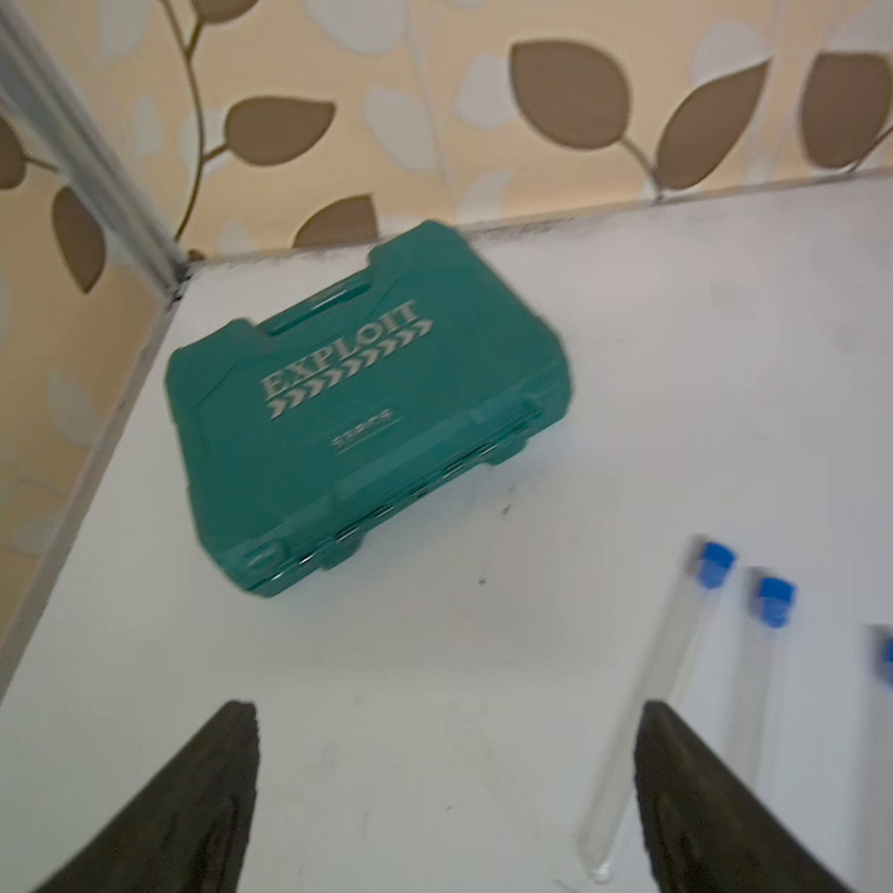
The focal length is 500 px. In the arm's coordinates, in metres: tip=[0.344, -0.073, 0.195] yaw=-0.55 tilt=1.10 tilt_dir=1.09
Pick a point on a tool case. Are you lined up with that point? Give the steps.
Tool case: at (336, 407)
Spot straight below the gripper: (493, 791)
Error right in the picture: about -0.084 m
Error up in the picture: about 0.184 m
Picture right, in the arm's axes = (cos(yaw), sin(yaw)) = (cos(-0.55), sin(-0.55)) = (0.853, -0.523)
Picture up, in the arm's axes = (-sin(yaw), cos(yaw)) = (0.523, 0.853)
Move = error right * picture right + error up * picture up = -0.084 * (0.853, -0.523) + 0.184 * (0.523, 0.853) = (0.025, 0.201) m
Target = tip + move = (0.344, -0.073) + (0.025, 0.201) = (0.369, 0.128) m
Distance to move = sqrt(0.025^2 + 0.201^2) = 0.203 m
Lined up (within 0.02 m)? 0.203 >= 0.02, so no
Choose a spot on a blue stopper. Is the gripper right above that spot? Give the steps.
Blue stopper: at (713, 565)
Spot straight below the gripper: (493, 791)
Error right in the picture: about 0.122 m
Error up in the picture: about 0.092 m
Picture right, in the arm's axes = (cos(yaw), sin(yaw)) = (cos(-0.55), sin(-0.55)) = (0.853, -0.523)
Picture up, in the arm's axes = (-sin(yaw), cos(yaw)) = (0.523, 0.853)
Move = error right * picture right + error up * picture up = 0.122 * (0.853, -0.523) + 0.092 * (0.523, 0.853) = (0.152, 0.015) m
Target = tip + move = (0.344, -0.073) + (0.152, 0.015) = (0.496, -0.058) m
Distance to move = sqrt(0.152^2 + 0.015^2) = 0.153 m
Lined up (within 0.02 m)? 0.153 >= 0.02, so no
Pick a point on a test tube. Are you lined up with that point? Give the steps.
Test tube: at (891, 789)
Spot straight below the gripper: (493, 791)
Error right in the picture: about 0.172 m
Error up in the picture: about -0.001 m
Picture right, in the arm's axes = (cos(yaw), sin(yaw)) = (cos(-0.55), sin(-0.55)) = (0.853, -0.523)
Picture up, in the arm's axes = (-sin(yaw), cos(yaw)) = (0.523, 0.853)
Move = error right * picture right + error up * picture up = 0.172 * (0.853, -0.523) + (-0.001) * (0.523, 0.853) = (0.146, -0.091) m
Target = tip + move = (0.344, -0.073) + (0.146, -0.091) = (0.490, -0.164) m
Distance to move = sqrt(0.146^2 + (-0.091)^2) = 0.172 m
Lined up (within 0.02 m)? 0.172 >= 0.02, so no
